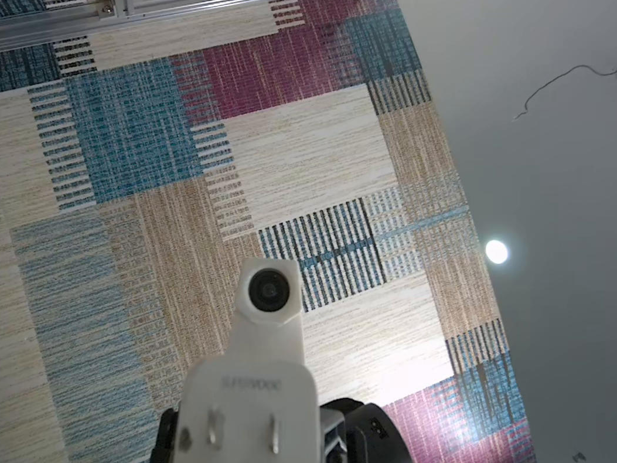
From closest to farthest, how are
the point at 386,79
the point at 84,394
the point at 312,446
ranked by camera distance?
the point at 312,446 < the point at 84,394 < the point at 386,79

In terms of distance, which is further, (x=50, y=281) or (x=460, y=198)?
(x=460, y=198)

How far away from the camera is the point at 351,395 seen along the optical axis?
0.74 m

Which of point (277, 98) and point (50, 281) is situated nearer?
point (50, 281)

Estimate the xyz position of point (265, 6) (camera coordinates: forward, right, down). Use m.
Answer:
(0.762, -0.089, -0.407)

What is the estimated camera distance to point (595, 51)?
5.359ft

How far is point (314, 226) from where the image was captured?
74.6cm

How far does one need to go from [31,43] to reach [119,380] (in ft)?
1.82

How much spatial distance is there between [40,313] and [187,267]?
24.5 cm

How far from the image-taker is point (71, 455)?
1.863 feet

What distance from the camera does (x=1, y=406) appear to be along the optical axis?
0.54 metres

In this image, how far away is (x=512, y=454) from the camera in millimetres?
846

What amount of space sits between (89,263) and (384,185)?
0.56 metres

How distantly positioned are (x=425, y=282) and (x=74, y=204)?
66.1cm

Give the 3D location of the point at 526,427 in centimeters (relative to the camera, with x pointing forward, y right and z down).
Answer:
(86.6, 42.6, 36.8)

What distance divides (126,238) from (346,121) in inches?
18.26

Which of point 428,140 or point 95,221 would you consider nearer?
point 95,221

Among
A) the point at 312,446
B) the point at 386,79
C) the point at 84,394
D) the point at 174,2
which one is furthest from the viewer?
the point at 386,79

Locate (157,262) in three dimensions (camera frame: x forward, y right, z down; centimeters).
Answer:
(64.4, -26.2, 5.0)

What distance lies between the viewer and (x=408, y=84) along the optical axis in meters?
0.85

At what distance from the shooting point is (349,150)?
78.6cm

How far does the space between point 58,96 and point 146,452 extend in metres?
0.58

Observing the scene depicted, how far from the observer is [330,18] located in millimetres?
807
